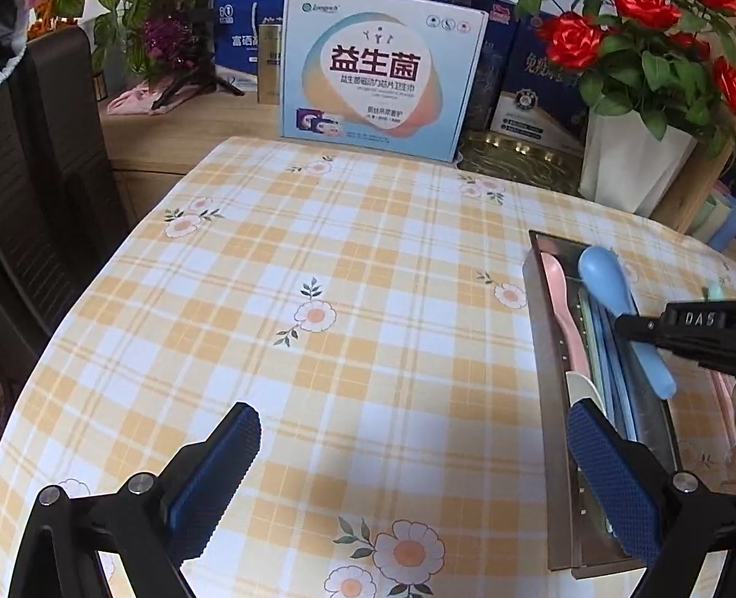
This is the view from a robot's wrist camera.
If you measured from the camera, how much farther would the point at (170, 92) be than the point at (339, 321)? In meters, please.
0.344 m.

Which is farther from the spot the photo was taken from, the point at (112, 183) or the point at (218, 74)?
The point at (218, 74).

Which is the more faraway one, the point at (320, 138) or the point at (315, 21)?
The point at (320, 138).

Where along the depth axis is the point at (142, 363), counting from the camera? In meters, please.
0.242 m.

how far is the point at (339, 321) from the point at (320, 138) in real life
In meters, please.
0.374 m.

